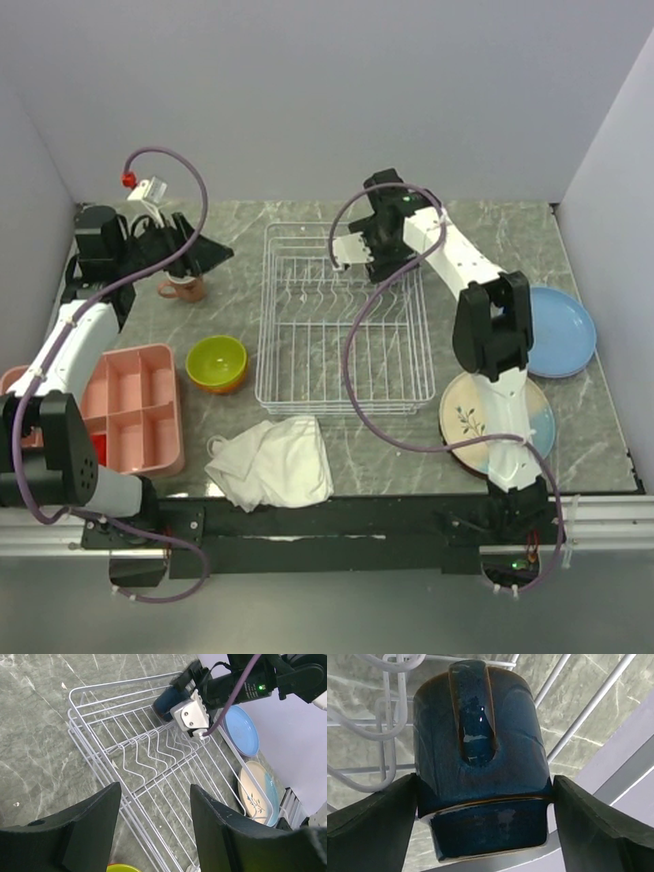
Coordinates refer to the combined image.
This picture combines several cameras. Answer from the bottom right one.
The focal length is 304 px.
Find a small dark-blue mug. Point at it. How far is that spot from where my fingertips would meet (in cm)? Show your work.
Where the fingertips would meet: pixel (483, 780), depth ≈ 14.9 cm
Small dark-blue mug: pixel (477, 745), depth ≈ 11.7 cm
Forward = object depth − fingertip depth = 11.7 − 14.9 = -3.2 cm
Right of the fingertips ≈ -0.1 cm
Down from the fingertips ≈ -1.7 cm
Distance = √(forward² + right² + down²) = √((-3.2)² + (-0.1)² + (-1.7)²) = 3.6 cm
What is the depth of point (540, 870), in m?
0.483
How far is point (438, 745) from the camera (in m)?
0.122
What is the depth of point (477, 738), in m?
0.117
